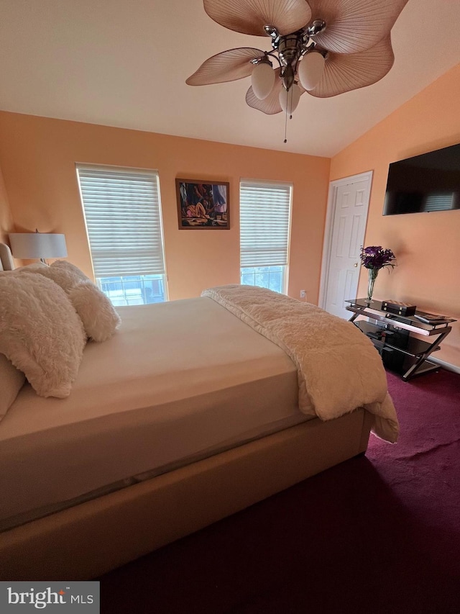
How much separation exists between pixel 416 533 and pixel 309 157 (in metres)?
3.99

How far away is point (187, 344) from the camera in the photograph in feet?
4.33

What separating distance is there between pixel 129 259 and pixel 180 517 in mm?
2577

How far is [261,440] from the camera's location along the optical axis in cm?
117

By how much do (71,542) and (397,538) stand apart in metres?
1.39

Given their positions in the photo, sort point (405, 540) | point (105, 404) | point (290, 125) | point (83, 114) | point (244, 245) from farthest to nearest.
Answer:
point (244, 245), point (290, 125), point (83, 114), point (405, 540), point (105, 404)

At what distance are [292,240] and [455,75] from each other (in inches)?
85.2

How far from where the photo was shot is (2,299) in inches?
34.0

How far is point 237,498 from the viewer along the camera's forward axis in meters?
1.17

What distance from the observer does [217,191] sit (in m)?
3.11

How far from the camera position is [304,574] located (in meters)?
1.02

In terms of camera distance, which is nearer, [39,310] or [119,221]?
[39,310]

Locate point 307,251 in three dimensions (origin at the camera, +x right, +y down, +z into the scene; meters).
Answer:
(1.25, -0.88, 3.92)

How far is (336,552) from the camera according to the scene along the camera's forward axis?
1090 millimetres

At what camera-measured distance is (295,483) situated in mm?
1345

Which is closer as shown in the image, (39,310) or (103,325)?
(39,310)

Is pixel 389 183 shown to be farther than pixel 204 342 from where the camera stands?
Yes

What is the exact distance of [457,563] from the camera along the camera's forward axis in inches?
41.3

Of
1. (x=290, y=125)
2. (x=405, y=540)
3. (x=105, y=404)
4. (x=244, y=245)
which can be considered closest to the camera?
(x=105, y=404)

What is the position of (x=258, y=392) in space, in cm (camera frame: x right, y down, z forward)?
(12, 37, 106)

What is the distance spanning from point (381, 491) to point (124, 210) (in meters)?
3.25

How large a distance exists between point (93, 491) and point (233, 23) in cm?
203

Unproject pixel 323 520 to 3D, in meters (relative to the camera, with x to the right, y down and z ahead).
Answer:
(0.46, 1.05, 1.21)
